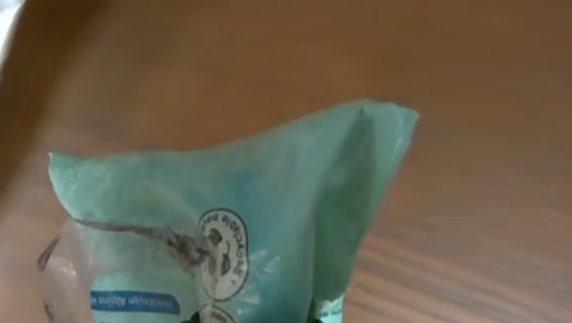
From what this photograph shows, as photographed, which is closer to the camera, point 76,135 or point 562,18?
point 562,18

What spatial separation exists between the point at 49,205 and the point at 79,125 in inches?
1.88

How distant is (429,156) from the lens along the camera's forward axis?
0.229m

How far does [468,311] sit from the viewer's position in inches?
9.39

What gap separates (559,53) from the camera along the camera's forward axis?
21.8 centimetres

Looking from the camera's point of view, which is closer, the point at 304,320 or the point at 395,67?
the point at 304,320

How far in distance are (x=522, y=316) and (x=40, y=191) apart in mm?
247

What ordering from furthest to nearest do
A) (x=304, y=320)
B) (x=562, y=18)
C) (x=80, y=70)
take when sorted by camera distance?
(x=80, y=70)
(x=562, y=18)
(x=304, y=320)

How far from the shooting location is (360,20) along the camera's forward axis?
223 mm

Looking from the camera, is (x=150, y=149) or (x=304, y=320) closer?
(x=304, y=320)

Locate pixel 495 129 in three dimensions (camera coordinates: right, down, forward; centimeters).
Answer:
(9.2, -1.4, 22.5)

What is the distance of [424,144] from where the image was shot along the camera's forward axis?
229mm

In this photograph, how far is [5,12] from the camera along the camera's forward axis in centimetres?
20.4

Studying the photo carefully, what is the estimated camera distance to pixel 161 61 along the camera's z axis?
233mm

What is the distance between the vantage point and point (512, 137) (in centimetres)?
22.5

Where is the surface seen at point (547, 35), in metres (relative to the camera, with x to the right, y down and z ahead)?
(0.109, -0.053, 0.217)

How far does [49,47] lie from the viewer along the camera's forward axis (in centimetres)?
23.7

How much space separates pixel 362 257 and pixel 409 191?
3.8 centimetres

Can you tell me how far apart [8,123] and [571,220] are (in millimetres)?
276

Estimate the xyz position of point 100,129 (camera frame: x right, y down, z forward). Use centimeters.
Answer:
(-9.4, -1.6, 24.1)

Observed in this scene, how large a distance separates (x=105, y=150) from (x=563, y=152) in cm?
21.2

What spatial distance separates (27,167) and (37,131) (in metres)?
0.020

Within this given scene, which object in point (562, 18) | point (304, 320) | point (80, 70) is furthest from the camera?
point (80, 70)
